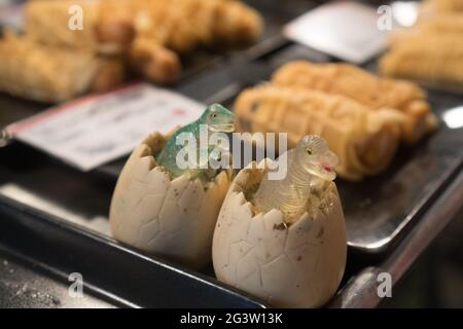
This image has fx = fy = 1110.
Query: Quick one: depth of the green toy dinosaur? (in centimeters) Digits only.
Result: 54.3
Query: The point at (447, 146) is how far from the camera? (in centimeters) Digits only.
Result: 71.5
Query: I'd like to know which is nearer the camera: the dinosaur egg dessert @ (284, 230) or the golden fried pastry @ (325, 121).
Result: dinosaur egg dessert
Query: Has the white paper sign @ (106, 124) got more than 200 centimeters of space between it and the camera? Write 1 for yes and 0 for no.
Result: 0
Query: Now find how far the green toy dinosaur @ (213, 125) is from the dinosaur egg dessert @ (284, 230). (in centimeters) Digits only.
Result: 6.7
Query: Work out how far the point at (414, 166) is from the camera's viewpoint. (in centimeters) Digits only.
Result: 69.1
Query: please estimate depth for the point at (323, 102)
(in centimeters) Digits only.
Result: 70.3
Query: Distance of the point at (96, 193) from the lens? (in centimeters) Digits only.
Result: 68.4
